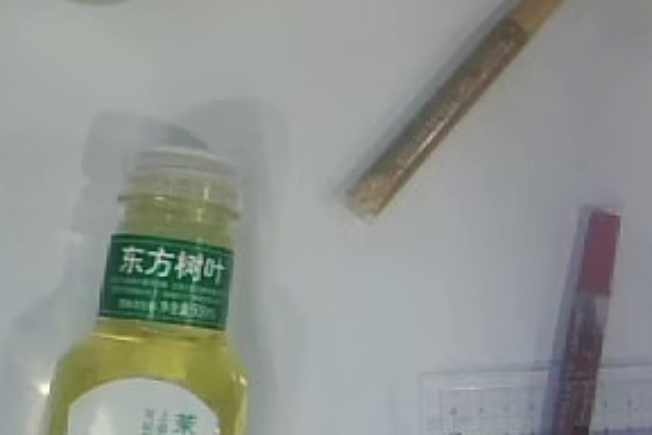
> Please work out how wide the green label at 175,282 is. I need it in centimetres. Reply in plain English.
2.6 cm
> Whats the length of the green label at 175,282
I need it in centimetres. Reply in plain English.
3.9 cm end to end.
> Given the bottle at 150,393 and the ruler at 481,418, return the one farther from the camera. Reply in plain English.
The ruler, I'd say.
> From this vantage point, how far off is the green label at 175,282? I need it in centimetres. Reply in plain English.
It's roughly 35.3 cm from the lens.
